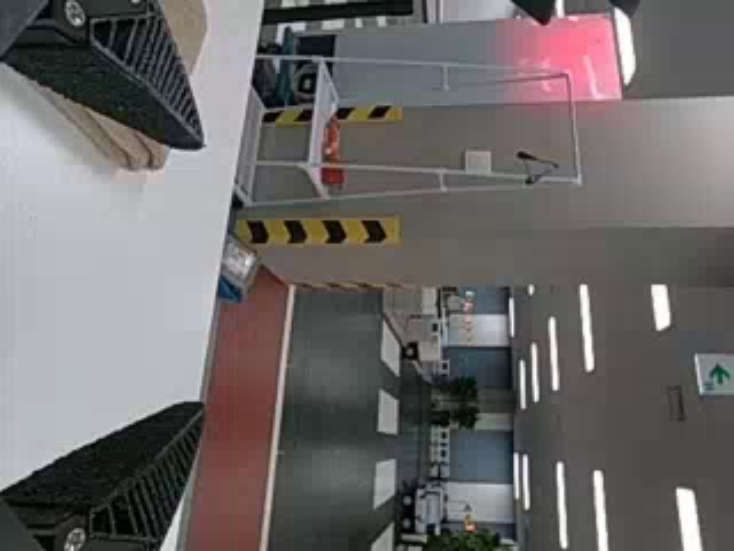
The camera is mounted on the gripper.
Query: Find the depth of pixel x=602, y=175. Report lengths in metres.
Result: 2.15 m
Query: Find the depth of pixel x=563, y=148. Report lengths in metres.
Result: 2.24 m
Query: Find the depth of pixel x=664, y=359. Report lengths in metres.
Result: 3.83 m
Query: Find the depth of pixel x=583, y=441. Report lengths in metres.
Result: 6.35 m
